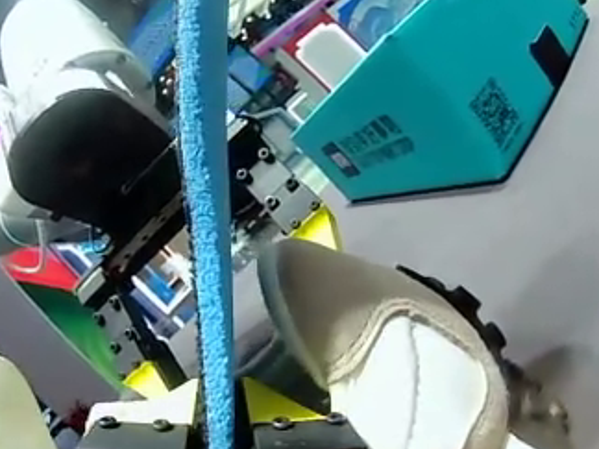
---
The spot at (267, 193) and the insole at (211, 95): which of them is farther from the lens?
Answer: the spot at (267, 193)
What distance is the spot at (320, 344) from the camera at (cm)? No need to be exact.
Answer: approximately 10 cm
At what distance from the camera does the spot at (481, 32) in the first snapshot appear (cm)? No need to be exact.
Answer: approximately 28 cm
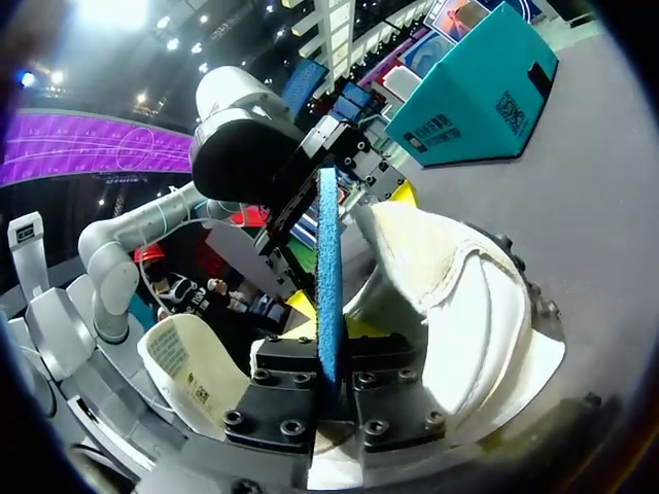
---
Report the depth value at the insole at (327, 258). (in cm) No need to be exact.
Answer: approximately 8 cm
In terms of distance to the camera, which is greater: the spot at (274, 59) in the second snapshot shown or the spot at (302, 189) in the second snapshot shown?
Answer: the spot at (274, 59) in the second snapshot shown
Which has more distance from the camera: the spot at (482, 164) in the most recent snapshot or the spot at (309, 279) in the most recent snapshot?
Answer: the spot at (482, 164) in the most recent snapshot
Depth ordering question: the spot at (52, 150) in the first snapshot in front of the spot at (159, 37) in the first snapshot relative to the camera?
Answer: yes
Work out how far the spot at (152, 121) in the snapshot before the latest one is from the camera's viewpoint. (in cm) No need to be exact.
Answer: approximately 17 cm
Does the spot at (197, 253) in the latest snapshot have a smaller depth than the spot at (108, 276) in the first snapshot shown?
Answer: no
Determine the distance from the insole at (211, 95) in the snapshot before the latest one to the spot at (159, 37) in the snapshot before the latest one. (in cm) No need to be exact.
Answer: approximately 786 cm
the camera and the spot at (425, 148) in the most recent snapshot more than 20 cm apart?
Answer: yes
